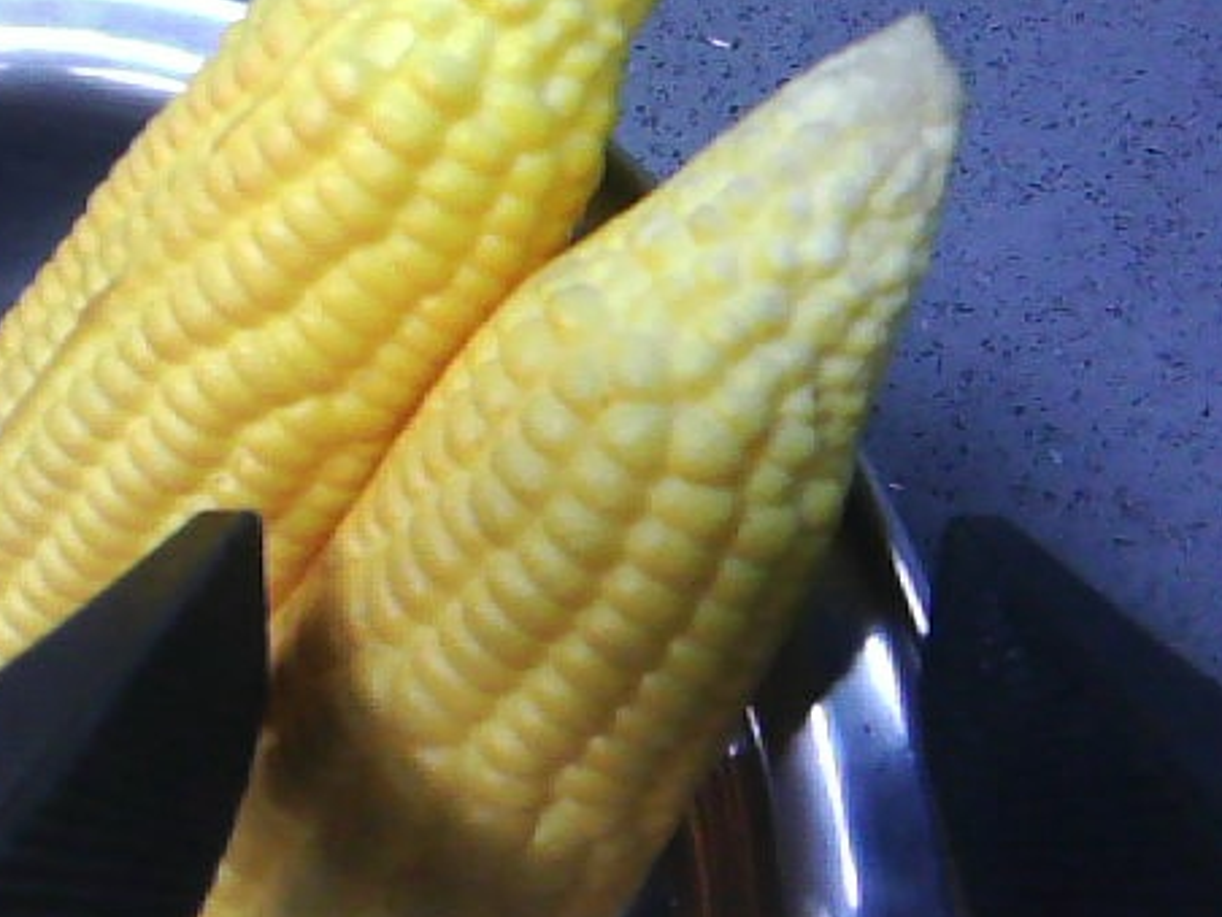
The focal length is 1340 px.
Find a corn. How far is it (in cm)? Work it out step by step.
Location: (533, 634)
Edges: (416, 414), (785, 624)
Size in pixels = √((785 - 416)² + (624 - 414)²) = 425 px
True size ≈ 3.8 cm
Depth = focal length × true size / size in pixels = 1340 × 3.8 / 425 = 12.0 cm
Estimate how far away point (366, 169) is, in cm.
12.1
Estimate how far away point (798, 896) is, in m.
0.14
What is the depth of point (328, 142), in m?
0.12
